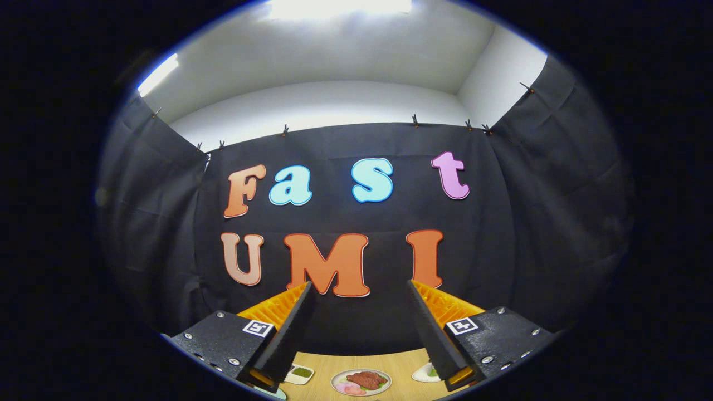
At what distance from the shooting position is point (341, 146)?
95.8cm

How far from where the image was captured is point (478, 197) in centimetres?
84.7

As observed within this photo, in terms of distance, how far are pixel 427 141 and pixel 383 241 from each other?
701mm

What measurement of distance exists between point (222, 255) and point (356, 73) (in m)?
2.340

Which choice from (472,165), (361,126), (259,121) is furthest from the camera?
(259,121)

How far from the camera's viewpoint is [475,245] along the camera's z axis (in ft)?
2.511

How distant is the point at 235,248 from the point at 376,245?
0.724 m

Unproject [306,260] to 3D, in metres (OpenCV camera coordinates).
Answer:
(-0.240, 0.265, 0.745)

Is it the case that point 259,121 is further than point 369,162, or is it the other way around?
point 259,121

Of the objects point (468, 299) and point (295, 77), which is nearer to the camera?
point (468, 299)

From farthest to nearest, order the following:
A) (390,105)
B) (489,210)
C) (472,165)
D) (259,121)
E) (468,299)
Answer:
(390,105) > (259,121) > (472,165) > (489,210) > (468,299)

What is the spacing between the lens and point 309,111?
1.358 meters

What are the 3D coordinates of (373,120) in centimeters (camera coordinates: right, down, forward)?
(9.9, -83.2, 135.0)

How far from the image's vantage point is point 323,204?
2.734 ft

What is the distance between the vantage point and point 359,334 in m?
0.645

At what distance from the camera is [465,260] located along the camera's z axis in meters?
0.744

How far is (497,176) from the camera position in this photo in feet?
2.830

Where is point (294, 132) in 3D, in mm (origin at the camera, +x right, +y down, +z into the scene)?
(-430, -551, 1026)

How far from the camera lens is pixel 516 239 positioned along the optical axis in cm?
75.7

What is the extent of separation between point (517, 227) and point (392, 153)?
887 millimetres

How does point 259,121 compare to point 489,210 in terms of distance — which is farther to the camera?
point 259,121

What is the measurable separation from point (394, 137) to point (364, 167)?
1.000ft

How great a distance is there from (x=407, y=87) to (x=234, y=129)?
6.311ft
